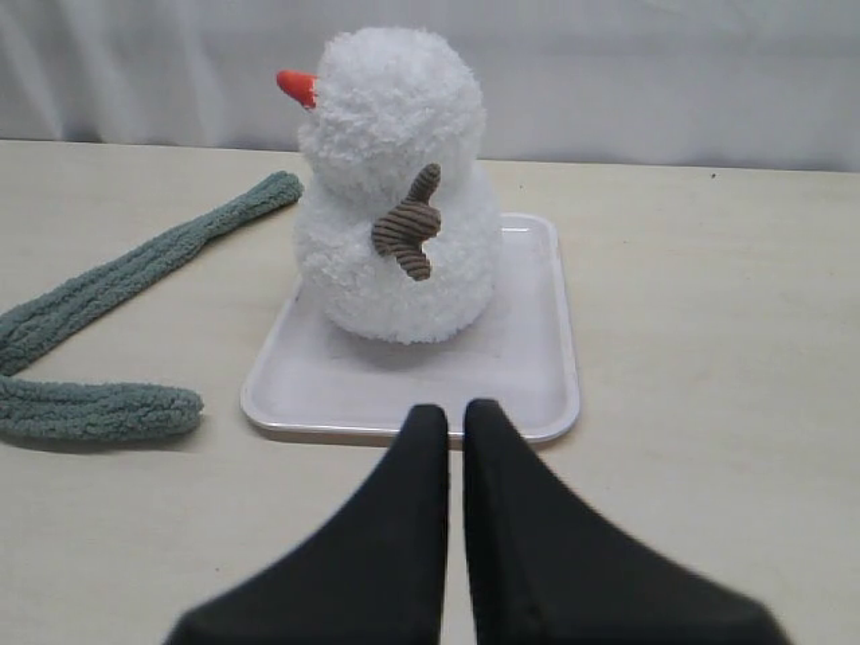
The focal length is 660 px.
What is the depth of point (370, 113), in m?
0.347
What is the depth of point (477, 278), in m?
0.404
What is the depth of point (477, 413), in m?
0.110
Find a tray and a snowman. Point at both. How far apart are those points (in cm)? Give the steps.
Tray: pixel (320, 379), depth: about 41.2 cm
Snowman: pixel (398, 222), depth: about 33.7 cm
Gap in the image plane: about 10.4 cm
Depth gap = 41.2 - 33.7 = 7.5 cm
Distance = sqrt(gap in the image plane^2 + depth gap^2) = sqrt(10.4^2 + 7.5^2) = 12.8 cm
